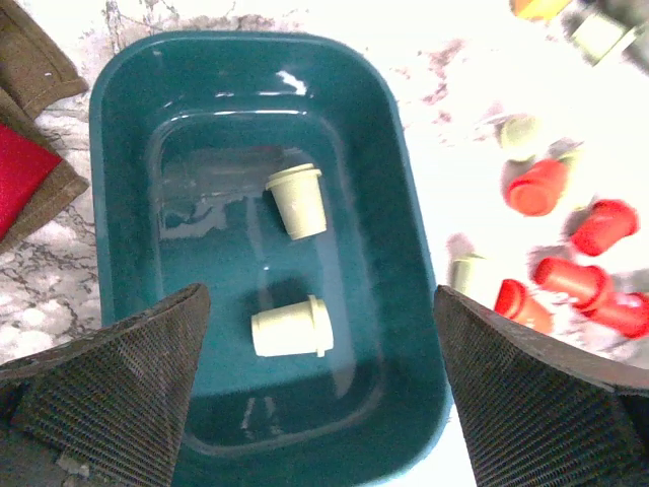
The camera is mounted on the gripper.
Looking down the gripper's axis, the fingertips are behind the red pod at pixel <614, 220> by 12.9 centimeters.
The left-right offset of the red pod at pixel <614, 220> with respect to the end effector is 23.3 centimeters to the right.
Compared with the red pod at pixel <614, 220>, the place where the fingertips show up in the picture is lower.
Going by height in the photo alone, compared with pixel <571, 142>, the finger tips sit lower.
